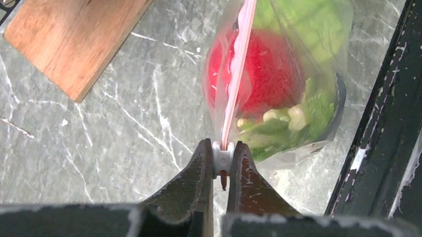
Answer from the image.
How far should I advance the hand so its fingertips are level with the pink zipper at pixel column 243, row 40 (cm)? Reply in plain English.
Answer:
About 3.6 centimetres, forward only.
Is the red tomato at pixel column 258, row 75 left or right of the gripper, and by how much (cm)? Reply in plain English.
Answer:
Estimate: 1.5 centimetres right.
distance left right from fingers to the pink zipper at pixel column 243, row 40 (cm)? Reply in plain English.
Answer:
0.7 centimetres right.
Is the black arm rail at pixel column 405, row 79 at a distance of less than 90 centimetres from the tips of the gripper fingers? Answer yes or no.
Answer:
yes
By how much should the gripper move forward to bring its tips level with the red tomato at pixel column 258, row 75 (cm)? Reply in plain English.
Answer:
Approximately 4.8 centimetres.
